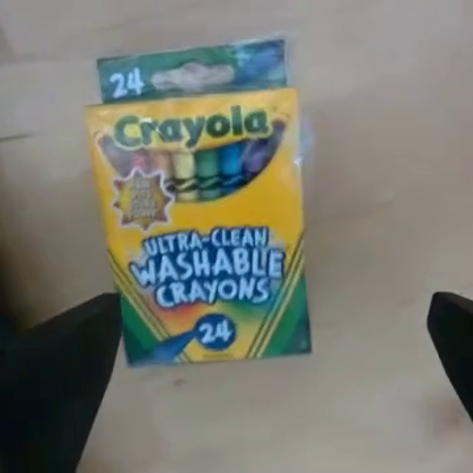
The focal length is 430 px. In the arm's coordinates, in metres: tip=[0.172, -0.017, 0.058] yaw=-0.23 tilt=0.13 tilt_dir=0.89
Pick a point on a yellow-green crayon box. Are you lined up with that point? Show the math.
Yellow-green crayon box: pixel (200, 216)
Going straight down, the gripper lands at: (256, 271)
Gap right in the picture ≈ -0.019 m
Gap up in the picture ≈ 0.019 m
Picture right, in the arm's axes = (cos(yaw), sin(yaw)) = (cos(-0.23), sin(-0.23)) = (0.974, -0.228)
Picture up, in the arm's axes = (-sin(yaw), cos(yaw)) = (0.228, 0.974)
Move = gap right · picture right + gap up · picture up = -0.019 · (0.974, -0.228) + 0.019 · (0.228, 0.974) = (-0.014, 0.023) m
Goal = tip + move = (0.172, -0.017) + (-0.014, 0.023) = (0.158, 0.006) m
Distance to move = √((-0.014)² + 0.023²) = 0.027 m
Lined up (within 0.02 m)? 0.027 ≥ 0.02, so no
